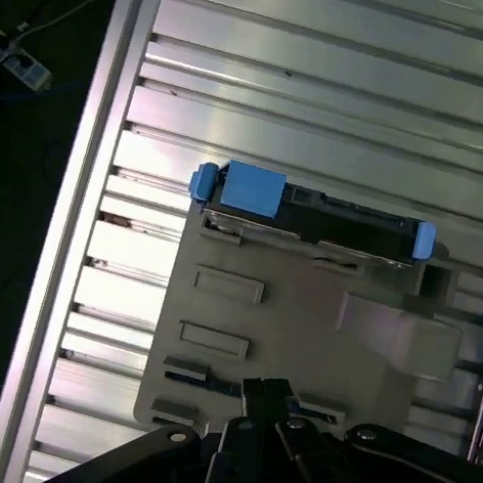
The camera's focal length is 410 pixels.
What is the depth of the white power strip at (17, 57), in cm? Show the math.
Actual size ≈ 7.6 cm
Edge pixels: (7, 69), (24, 49)
Apparent size = √((24 - 7)² + (69 - 49)²) = 26 px
Distance = focal length · actual size / apparent size = 410 · 7.6 / 26 = 119.8 cm
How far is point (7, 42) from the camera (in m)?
1.153
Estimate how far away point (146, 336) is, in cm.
33.8
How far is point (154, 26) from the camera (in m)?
0.346
